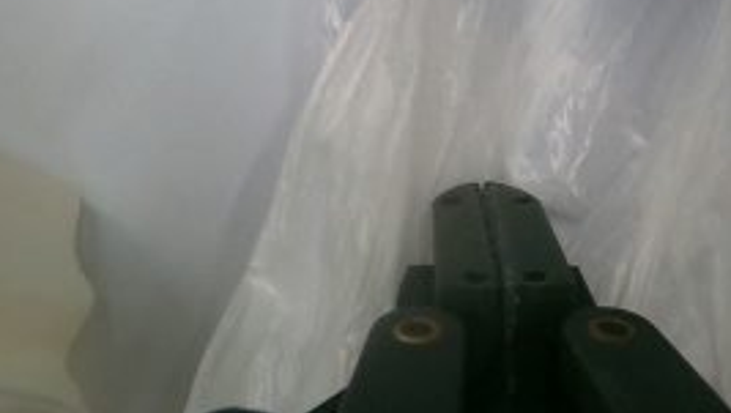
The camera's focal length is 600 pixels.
camera depth of the spot at pixel (x=225, y=192): 13.0 cm.
the spot at pixel (x=455, y=80) depth value: 11.8 cm.
nearer the camera, the spot at pixel (x=346, y=116) or the spot at pixel (x=283, y=53): The spot at pixel (x=346, y=116).
